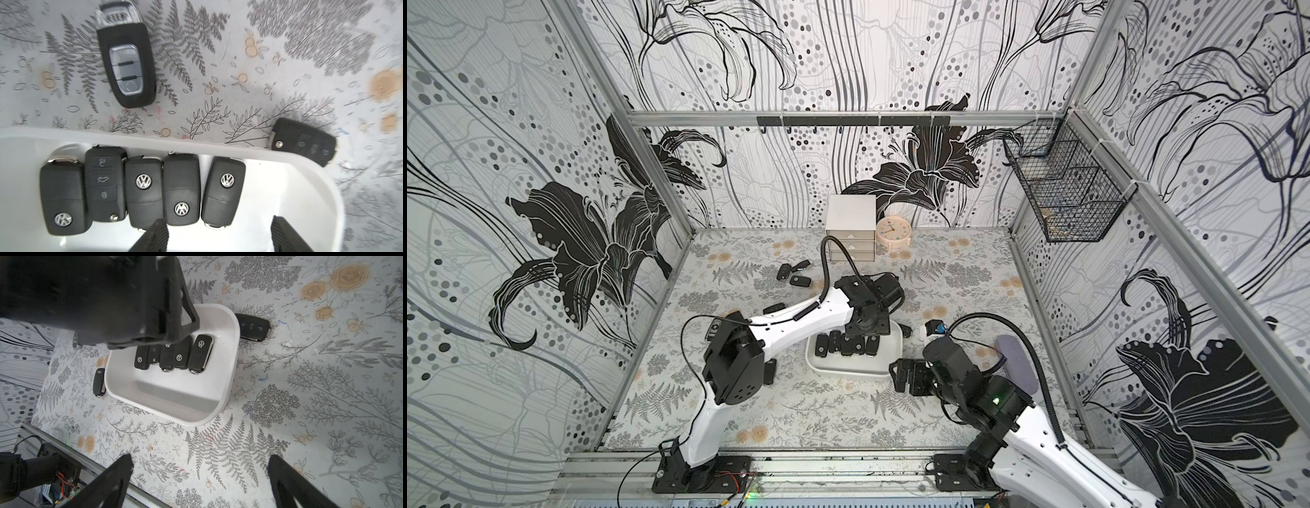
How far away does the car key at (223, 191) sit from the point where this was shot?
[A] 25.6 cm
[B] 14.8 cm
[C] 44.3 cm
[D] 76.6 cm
[B] 14.8 cm

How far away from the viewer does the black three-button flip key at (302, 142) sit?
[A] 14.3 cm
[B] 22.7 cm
[A] 14.3 cm

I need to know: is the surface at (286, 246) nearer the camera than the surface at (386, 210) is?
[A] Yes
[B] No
[A] Yes

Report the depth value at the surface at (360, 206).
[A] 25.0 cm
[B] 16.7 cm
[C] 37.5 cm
[B] 16.7 cm

